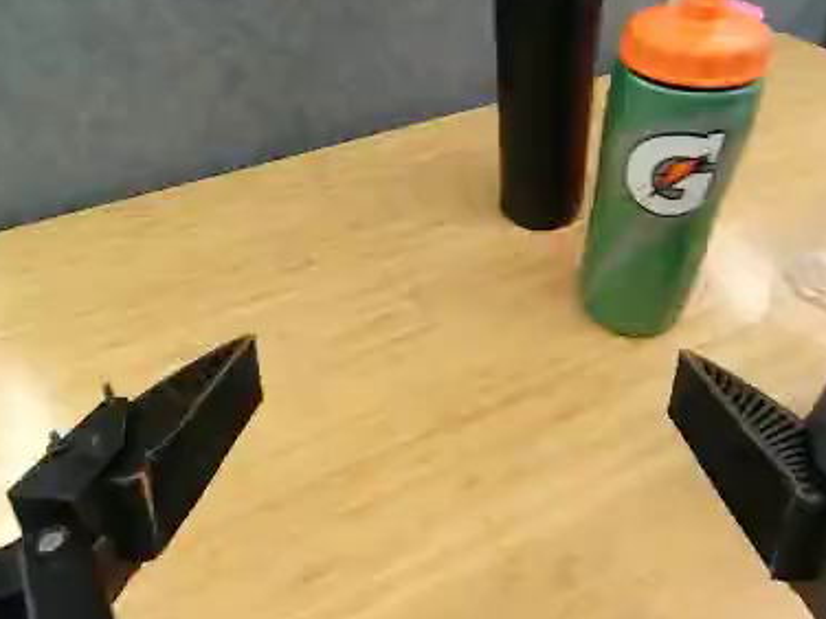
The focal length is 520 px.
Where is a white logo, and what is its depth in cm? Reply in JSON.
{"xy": [671, 167], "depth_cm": 27.3}
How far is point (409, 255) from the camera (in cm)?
44.2
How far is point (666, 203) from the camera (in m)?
0.289
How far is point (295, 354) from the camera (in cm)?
36.9
